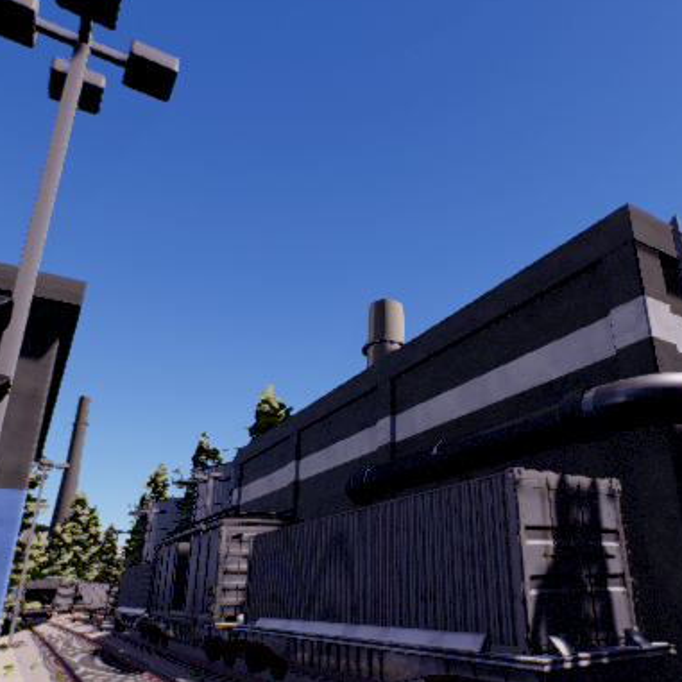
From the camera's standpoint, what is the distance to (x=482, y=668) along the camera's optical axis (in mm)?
8133

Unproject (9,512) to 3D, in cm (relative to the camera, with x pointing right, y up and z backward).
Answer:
(-783, -425, -1491)

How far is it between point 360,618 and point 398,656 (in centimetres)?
176

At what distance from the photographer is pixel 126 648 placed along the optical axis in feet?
97.8

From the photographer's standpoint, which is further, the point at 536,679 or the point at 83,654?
the point at 83,654

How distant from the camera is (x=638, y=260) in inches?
495

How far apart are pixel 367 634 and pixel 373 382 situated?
496 inches

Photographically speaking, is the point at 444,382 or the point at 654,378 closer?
the point at 654,378

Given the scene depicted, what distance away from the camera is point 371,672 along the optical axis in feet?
35.3

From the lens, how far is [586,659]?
7299 mm

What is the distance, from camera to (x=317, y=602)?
13.6 metres

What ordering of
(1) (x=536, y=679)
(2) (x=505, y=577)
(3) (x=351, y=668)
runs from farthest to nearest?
(3) (x=351, y=668) > (2) (x=505, y=577) > (1) (x=536, y=679)

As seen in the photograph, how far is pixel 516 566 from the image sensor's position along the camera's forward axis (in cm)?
799

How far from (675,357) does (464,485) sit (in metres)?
6.30

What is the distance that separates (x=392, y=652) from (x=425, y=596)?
4.52ft

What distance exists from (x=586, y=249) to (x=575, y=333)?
2152mm

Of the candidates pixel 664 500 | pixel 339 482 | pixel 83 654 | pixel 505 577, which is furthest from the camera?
pixel 83 654

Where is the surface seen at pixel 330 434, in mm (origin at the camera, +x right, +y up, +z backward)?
(-277, -4344, -26186)

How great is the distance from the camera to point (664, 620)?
10.1 m

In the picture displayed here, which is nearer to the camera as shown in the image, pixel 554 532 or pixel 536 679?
pixel 536 679

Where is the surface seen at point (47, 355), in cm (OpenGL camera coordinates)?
(-765, -48, -1661)

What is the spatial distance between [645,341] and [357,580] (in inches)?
324

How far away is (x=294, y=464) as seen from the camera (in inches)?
1131
